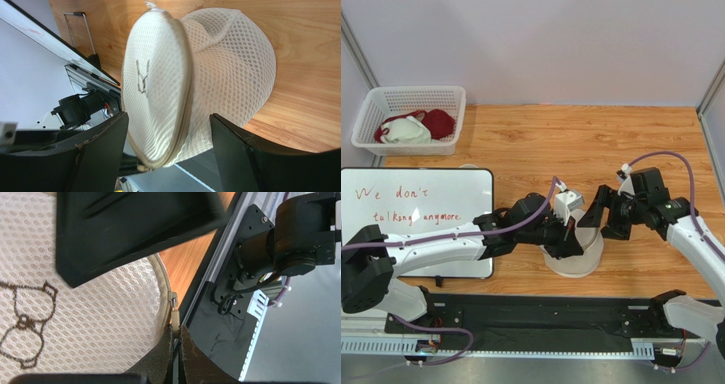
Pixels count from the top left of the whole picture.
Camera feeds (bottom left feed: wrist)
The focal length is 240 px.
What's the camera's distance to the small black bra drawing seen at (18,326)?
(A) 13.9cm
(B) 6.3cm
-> A
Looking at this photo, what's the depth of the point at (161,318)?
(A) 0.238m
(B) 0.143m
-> B
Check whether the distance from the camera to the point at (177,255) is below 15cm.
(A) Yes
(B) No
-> B
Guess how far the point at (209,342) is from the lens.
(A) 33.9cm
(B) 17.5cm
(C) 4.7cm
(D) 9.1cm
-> A
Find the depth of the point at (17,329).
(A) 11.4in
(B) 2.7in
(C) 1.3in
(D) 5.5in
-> D
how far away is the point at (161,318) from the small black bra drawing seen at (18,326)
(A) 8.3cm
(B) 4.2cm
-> A
